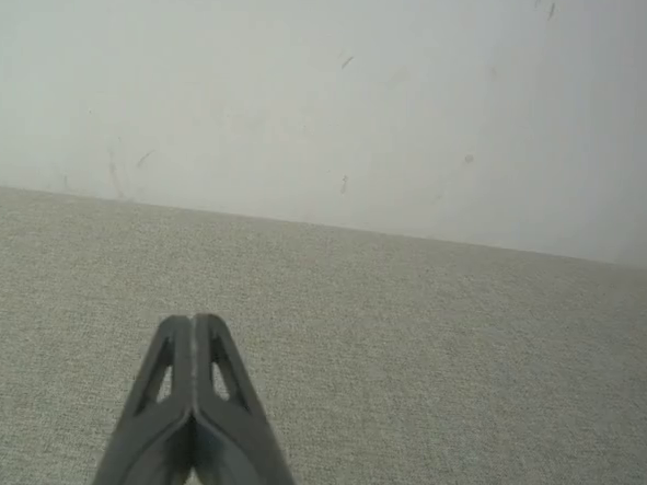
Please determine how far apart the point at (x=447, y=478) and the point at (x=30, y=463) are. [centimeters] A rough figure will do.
about 18 centimeters
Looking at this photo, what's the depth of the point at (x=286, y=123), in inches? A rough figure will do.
about 23 inches
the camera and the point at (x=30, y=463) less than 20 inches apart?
yes
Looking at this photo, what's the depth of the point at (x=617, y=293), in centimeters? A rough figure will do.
about 47 centimeters
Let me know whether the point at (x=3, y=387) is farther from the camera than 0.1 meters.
yes
